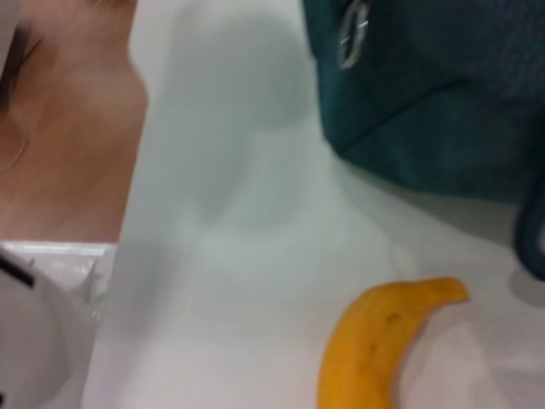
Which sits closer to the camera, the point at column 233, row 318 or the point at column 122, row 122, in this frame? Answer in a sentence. That would be the point at column 233, row 318.
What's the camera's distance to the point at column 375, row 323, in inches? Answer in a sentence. The camera is 10.1 in from the point at column 375, row 323.
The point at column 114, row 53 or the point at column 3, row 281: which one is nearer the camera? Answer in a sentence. The point at column 3, row 281 is closer to the camera.
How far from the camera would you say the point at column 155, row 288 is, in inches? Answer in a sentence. That's 12.4 in.
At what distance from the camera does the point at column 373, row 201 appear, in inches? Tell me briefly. Roughly 12.4 in from the viewpoint.
